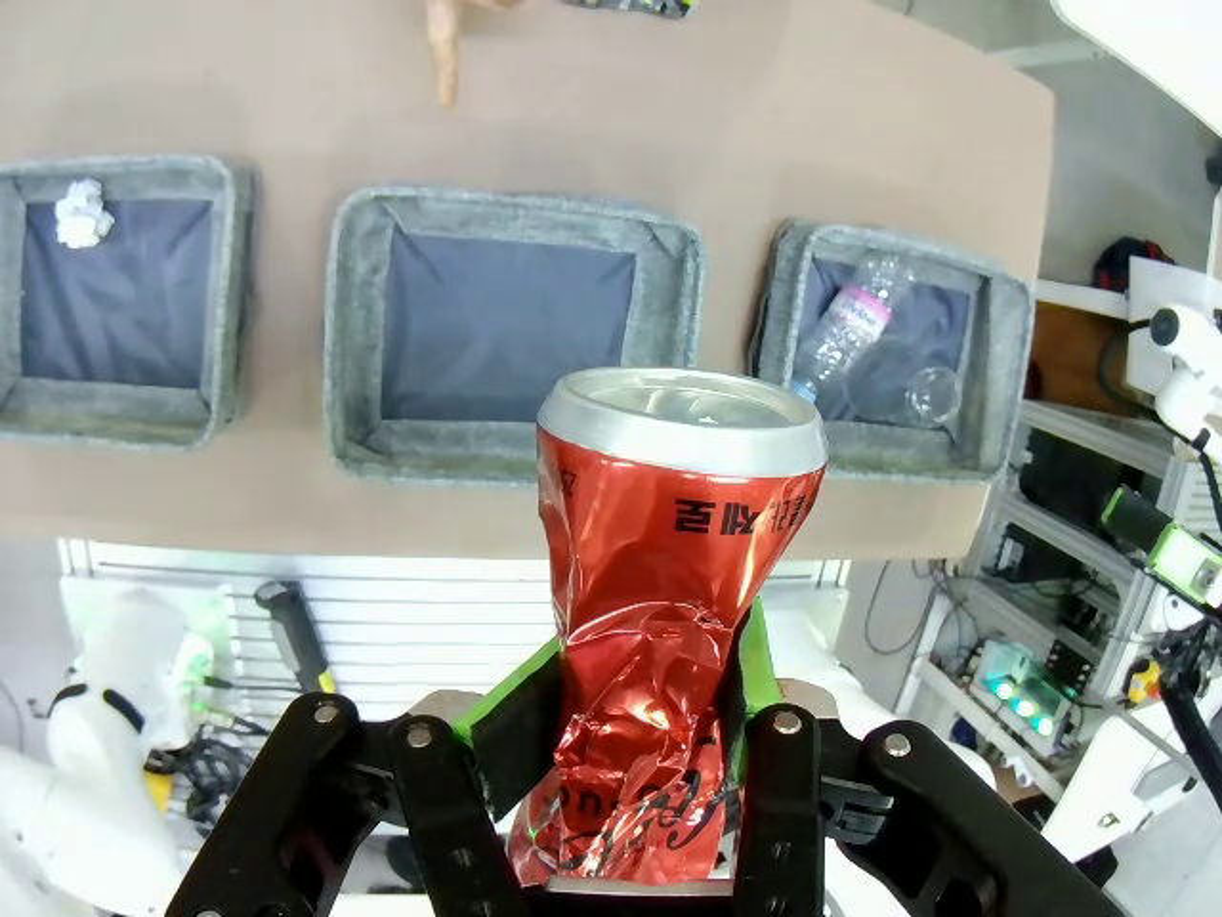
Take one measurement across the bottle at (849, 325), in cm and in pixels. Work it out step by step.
True size ≈ 5.1 cm
Opposite edges: (828, 311), (874, 342)
Size in pixels = sqrt((874 - 828)^2 + (342 - 311)^2) = 55 px
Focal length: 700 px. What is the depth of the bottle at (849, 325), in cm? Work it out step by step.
Depth = focal length * true size / size in pixels = 700 * 5.1 / 55 = 64.9 cm
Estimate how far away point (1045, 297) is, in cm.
150.2
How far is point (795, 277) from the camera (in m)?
0.567
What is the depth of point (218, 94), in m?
0.449
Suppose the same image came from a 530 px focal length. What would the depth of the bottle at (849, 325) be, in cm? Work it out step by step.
Depth = focal length * true size / size in pixels = 530 * 5.1 / 55 = 49.1 cm
